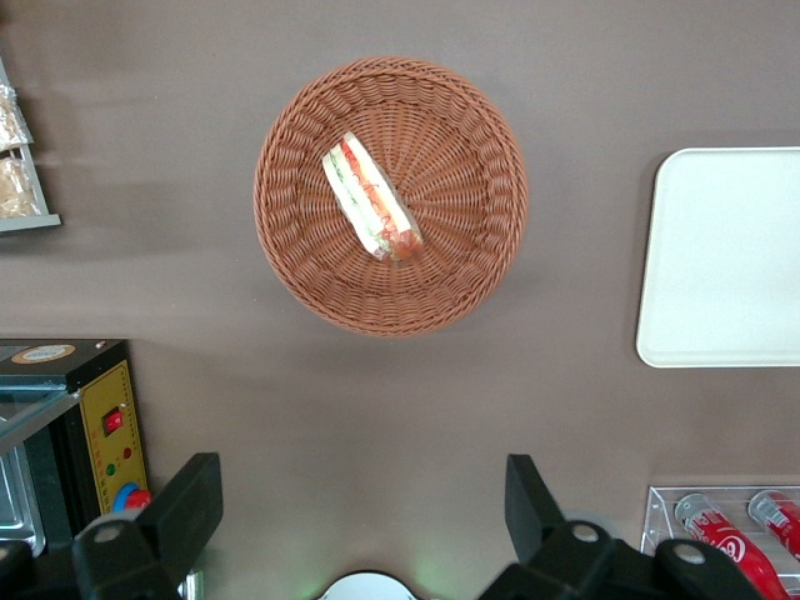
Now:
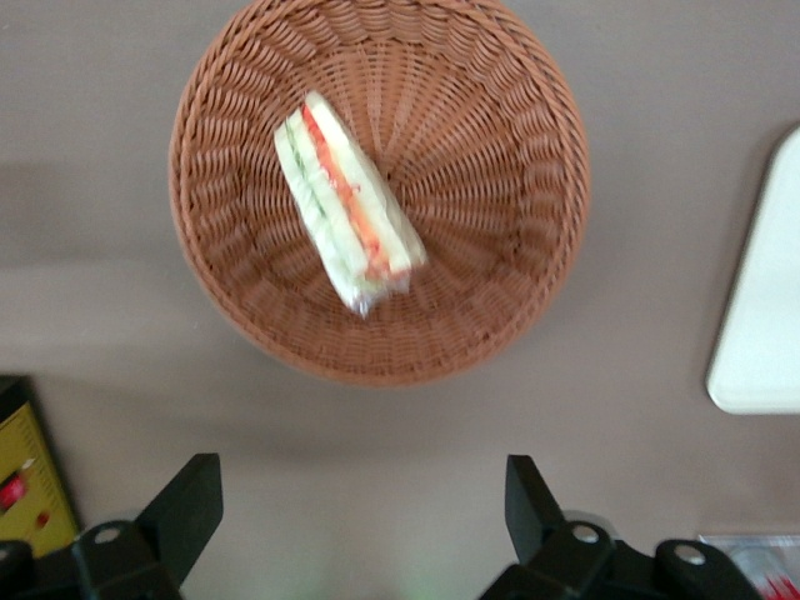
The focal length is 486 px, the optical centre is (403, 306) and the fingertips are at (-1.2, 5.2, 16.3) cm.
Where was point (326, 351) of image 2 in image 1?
[352, 310]
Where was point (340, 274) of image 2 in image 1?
[366, 235]
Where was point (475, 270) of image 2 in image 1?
[456, 255]
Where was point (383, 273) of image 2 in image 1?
[392, 234]
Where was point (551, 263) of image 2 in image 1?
[506, 243]
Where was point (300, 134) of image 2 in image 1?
[340, 157]
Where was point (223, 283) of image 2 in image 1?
[283, 258]
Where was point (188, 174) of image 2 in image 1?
[266, 182]
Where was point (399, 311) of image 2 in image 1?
[403, 285]
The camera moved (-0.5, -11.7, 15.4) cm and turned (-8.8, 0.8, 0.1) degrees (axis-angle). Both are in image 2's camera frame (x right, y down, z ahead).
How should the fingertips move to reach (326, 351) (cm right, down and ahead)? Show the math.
In image 1: (352, 310)
Lens distortion: small
With the camera's turn undone = (352, 310) rotated by (8.8, -0.8, -0.1) degrees = (344, 235)
Parallax in y = 235 − 351 = -116 px
Pixels from centre = 235 − 306 = -71 px
Depth = (focal length × move down − pixels from centre × move ahead) ÷ parallax = (486 × (-11.7) − (-71) × 15.4) ÷ (-116) = (-5686.2 − (-1093.4)) ÷ (-116) = -4592.8 ÷ (-116) = 39.6 cm
Right of the camera = (x − centre x) × depth ÷ focal length = (326 − 403) × 39.6 ÷ 486 = -6.3 cm
Down from the camera = (y − centre y) × depth ÷ focal length = (351 − 306) × 39.6 ÷ 486 = 3.7 cm
From the fingertips = (right, down, depth) − fingertips = (-6.3, 3.7, 39.6) − (-1.2, 5.2, 16.3) = (-5.1, -1.5, 23.3) cm
Between the fingers? no
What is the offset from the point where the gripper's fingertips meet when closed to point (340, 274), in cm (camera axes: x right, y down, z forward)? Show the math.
In image 1: (366, 235)
Lens distortion: small
With the camera's turn undone = (366, 235) rotated by (8.8, -0.8, -0.1) degrees = (358, 156)
Parallax in y = 156 − 274 = -118 px
Pixels from centre = 156 − 306 = -150 px
Depth = (focal length × move down − pixels from centre × move ahead) ÷ parallax = (486 × (-11.7) − (-150) × 15.4) ÷ (-118) = (-5686.2 − (-2310)) ÷ (-118) = -3376.2 ÷ (-118) = 28.6 cm
Right of the camera = (x − centre x) × depth ÷ focal length = (340 − 403) × 28.6 ÷ 486 = -3.7 cm
Down from the camera = (y − centre y) × depth ÷ focal length = (274 − 306) × 28.6 ÷ 486 = -1.9 cm
From the fingertips = (right, down, depth) − fingertips = (-3.7, -1.9, 28.6) − (-1.2, 5.2, 16.3) = (-2.5, -7.1, 12.3) cm
Between the fingers? no
